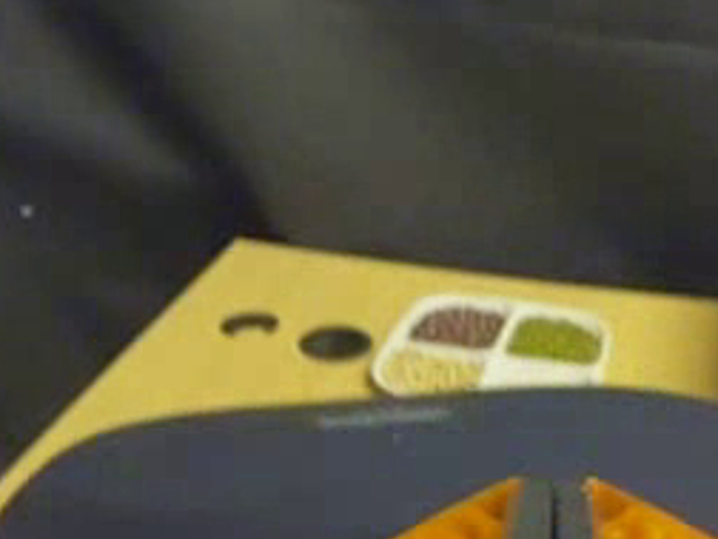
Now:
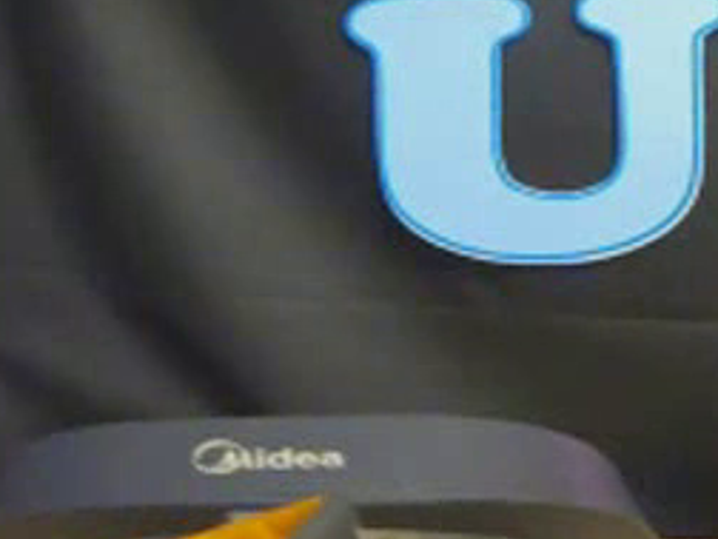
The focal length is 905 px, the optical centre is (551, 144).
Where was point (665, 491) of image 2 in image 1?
[638, 224]
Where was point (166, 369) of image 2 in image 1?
[95, 74]
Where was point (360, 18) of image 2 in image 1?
out of view
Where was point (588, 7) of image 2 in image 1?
out of view
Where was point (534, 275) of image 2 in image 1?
out of view
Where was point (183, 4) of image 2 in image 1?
out of view
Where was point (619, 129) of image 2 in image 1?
out of view
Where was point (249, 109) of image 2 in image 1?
out of view
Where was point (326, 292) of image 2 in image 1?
out of view
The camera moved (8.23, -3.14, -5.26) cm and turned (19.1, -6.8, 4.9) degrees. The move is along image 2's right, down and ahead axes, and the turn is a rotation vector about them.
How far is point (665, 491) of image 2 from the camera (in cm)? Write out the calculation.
In image 1: (638, 224)
Lens distortion: too large to triangulate
Depth: about 81.8 cm
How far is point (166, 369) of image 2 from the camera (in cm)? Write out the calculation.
In image 1: (95, 74)
Lens distortion: too large to triangulate
Depth: about 85.3 cm
